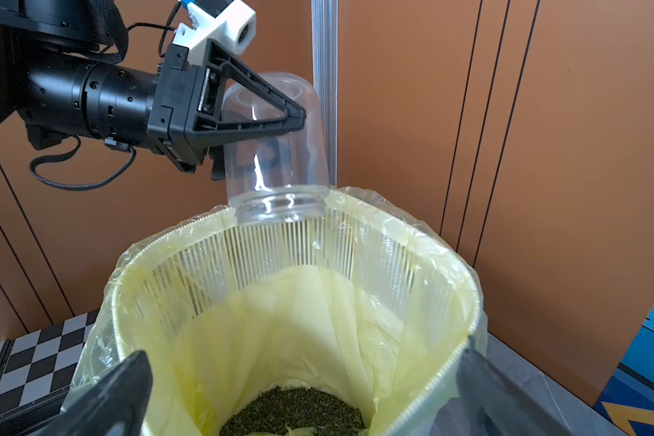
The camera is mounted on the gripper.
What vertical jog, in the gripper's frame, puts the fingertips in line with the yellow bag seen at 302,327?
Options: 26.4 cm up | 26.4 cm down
26.4 cm down

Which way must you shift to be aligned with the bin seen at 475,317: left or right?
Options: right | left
right

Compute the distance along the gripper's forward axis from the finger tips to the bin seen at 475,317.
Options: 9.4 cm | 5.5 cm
9.4 cm

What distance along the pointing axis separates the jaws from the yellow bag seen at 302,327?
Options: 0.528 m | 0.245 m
0.245 m

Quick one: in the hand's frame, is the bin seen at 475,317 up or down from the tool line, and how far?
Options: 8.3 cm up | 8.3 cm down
8.3 cm down

